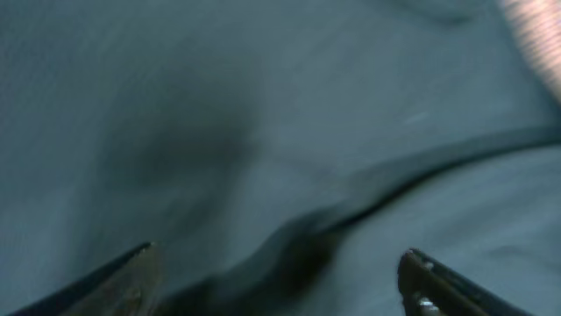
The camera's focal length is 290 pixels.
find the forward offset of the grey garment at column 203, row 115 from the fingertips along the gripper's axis Around 91 millimetres
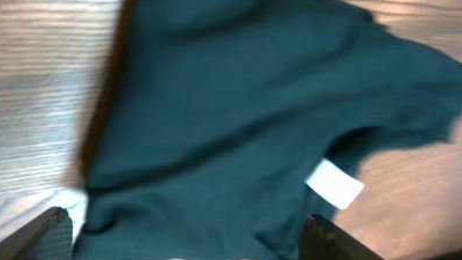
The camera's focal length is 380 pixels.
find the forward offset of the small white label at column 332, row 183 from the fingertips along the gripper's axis Around 158 millimetres
